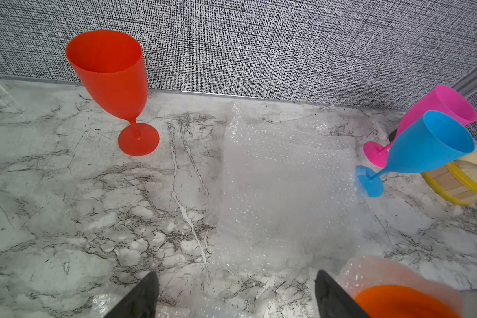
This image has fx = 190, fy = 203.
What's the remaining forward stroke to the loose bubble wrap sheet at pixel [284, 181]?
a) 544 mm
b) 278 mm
b)
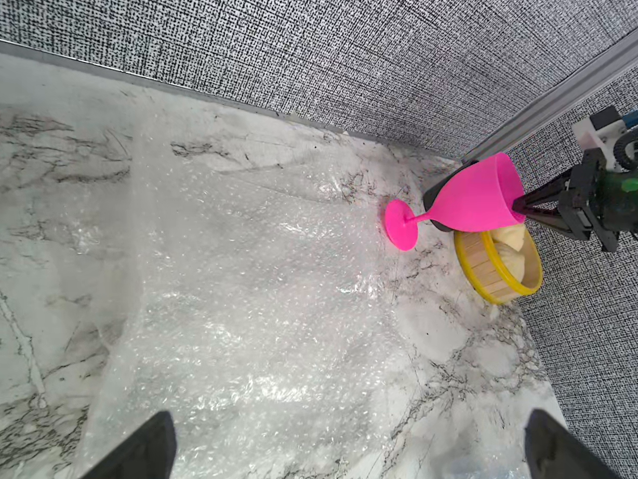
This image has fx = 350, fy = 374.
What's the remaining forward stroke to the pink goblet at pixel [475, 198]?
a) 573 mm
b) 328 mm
b)
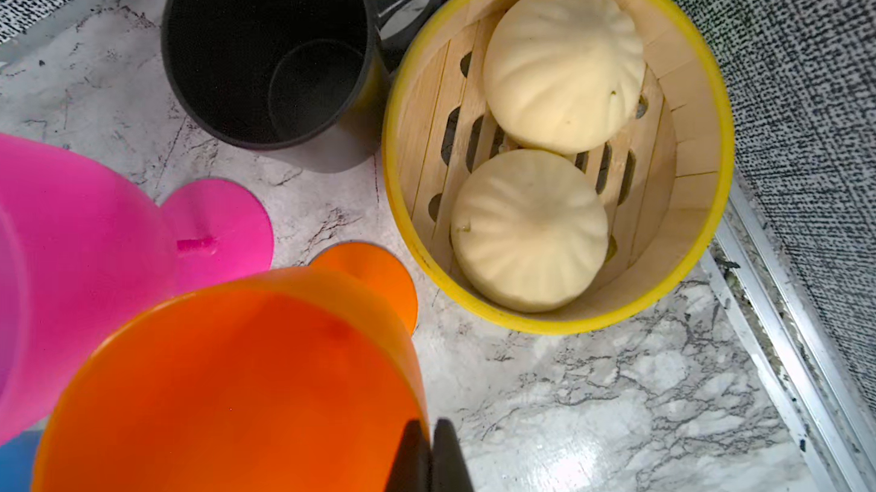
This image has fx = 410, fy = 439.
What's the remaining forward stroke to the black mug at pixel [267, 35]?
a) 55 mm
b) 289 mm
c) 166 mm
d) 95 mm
c)
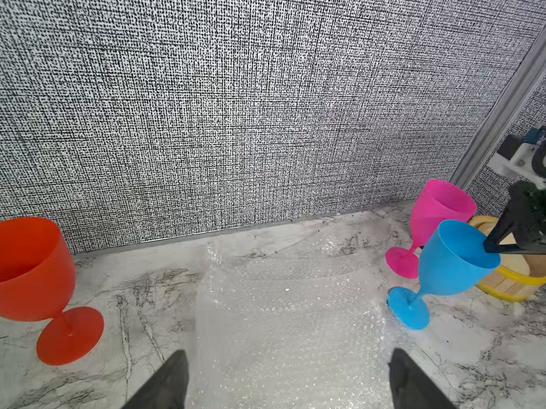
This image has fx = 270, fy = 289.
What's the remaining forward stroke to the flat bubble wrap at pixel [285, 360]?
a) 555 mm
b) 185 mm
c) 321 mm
b)
